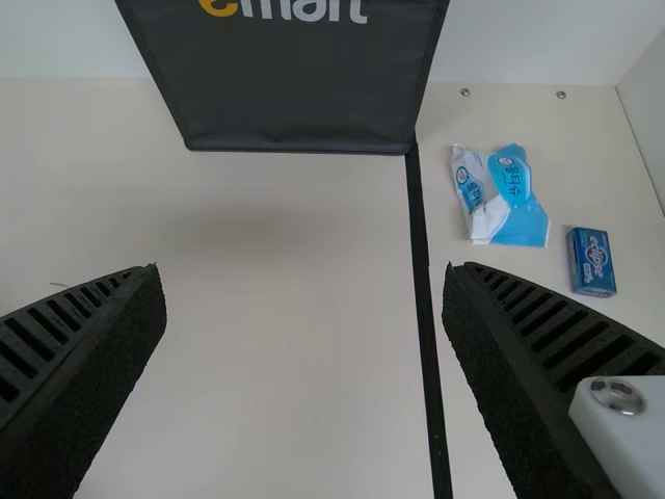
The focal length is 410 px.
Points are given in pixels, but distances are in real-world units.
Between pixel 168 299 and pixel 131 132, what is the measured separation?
0.250 metres

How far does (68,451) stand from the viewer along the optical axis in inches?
2.74

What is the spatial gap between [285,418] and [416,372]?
0.139 m

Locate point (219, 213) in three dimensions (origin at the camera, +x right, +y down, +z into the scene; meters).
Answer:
(-0.137, -0.043, 0.493)

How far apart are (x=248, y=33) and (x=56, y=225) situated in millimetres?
321

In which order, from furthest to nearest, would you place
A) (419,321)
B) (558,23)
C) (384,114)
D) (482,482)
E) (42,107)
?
(42,107), (558,23), (384,114), (419,321), (482,482)

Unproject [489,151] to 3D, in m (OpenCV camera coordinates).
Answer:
(0.209, -0.131, 0.544)

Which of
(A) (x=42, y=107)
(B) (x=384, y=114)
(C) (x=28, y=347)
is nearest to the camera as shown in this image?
(C) (x=28, y=347)

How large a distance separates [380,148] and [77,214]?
38.2 centimetres

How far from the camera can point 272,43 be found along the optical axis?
390mm

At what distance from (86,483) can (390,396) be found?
293mm

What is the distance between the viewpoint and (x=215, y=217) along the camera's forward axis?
1.607ft

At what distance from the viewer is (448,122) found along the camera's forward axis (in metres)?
0.563

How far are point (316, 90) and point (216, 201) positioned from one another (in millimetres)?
177

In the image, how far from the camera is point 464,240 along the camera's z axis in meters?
0.485

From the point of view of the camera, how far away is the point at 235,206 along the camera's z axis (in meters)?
0.497

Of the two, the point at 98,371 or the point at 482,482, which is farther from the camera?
the point at 482,482

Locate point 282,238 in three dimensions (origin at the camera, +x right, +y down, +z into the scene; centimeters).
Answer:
(-6.0, -1.2, 48.0)

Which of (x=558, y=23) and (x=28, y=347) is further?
(x=558, y=23)

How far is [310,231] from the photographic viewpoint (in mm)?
485

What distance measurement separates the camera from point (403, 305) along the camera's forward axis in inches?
17.69

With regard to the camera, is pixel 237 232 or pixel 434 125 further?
pixel 434 125

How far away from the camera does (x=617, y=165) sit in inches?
21.20
